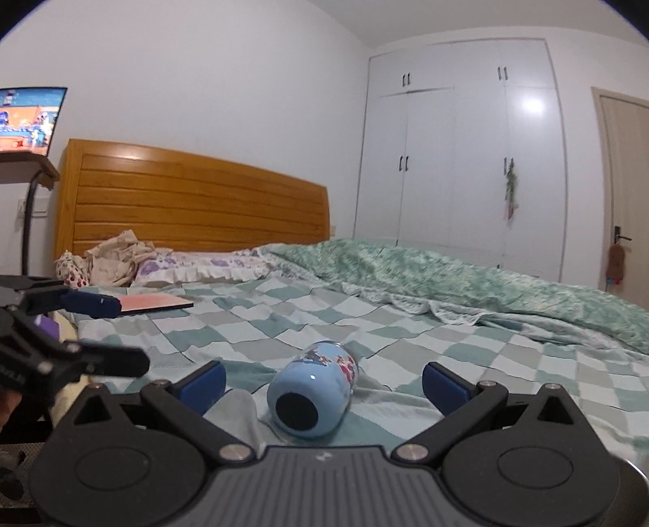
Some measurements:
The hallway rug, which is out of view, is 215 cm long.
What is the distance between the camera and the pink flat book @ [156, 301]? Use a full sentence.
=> The camera's distance to the pink flat book @ [156, 301] comes out to 72.5 centimeters.
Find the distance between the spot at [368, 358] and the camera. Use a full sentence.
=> Seen from the camera, the spot at [368, 358] lies at a depth of 53.3 centimeters.
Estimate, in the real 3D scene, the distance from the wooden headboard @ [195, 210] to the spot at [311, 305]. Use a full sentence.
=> The 3D distance between the wooden headboard @ [195, 210] and the spot at [311, 305] comes to 93.9 centimeters.
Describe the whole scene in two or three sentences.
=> This is a bedroom with white walls, a wooden headboard and tall white built-in cupboards. The bed has a checked green, grey and white cover with a rumpled green blanket on it, and a light blue cylindrical object lies near the black gripper in front. A lit screen is at the left and a door is at the right.
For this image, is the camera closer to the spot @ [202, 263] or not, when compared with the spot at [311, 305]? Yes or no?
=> no
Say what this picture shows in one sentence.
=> A black gripper with blue pads is in front of a light blue cylindrical object lying on a checked bedspread in a bedroom.
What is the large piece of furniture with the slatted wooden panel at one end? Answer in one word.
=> Bed
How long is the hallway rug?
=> The hallway rug is 215 cm long.
